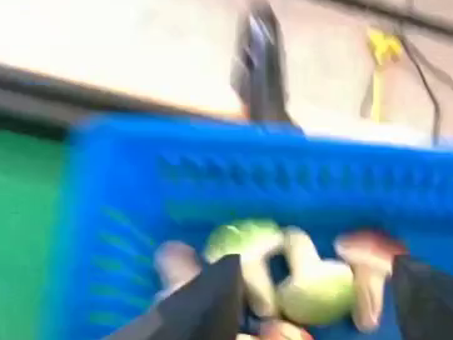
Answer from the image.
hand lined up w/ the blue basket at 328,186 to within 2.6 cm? yes
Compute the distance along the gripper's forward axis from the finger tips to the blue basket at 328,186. about 3.2 cm
